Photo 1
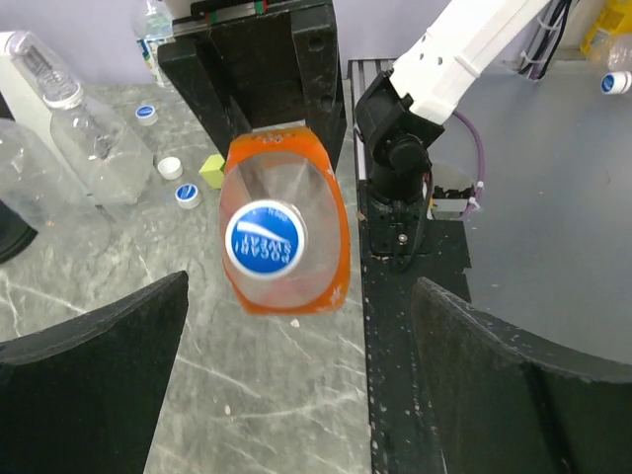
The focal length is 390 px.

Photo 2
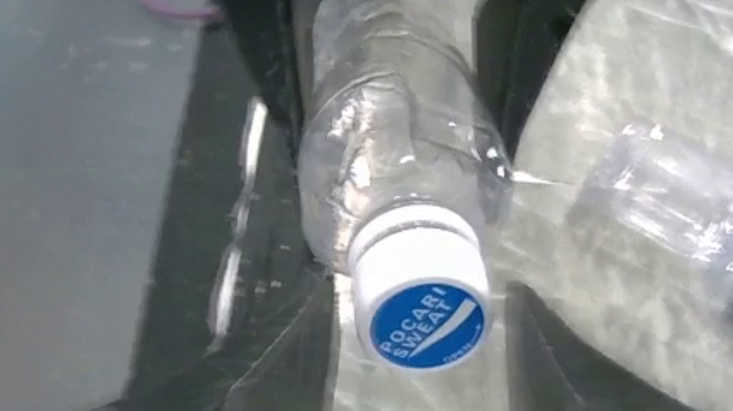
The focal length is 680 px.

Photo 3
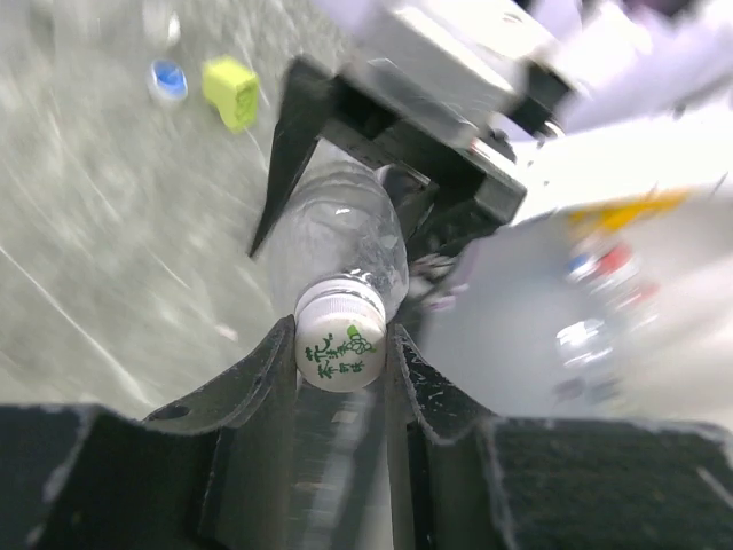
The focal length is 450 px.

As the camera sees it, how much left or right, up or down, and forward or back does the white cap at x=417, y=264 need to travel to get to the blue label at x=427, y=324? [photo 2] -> right by 0.1 inches, down by 0.5 inches and forward by 0.1 inches
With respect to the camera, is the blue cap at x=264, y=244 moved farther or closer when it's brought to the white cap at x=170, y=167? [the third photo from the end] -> farther
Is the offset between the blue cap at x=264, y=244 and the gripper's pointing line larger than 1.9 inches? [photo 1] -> no
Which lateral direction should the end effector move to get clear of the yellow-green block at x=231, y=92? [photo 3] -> right
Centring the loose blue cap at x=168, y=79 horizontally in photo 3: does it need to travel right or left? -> right
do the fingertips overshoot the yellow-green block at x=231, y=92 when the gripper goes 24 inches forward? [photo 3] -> yes
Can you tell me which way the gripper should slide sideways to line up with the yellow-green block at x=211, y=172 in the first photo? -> left
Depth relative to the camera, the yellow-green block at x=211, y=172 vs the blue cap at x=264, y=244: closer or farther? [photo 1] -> farther
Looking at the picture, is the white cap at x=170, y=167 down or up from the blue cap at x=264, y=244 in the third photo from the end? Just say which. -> up
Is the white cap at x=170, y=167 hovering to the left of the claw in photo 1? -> yes
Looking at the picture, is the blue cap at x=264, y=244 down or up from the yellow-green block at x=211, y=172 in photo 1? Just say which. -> down
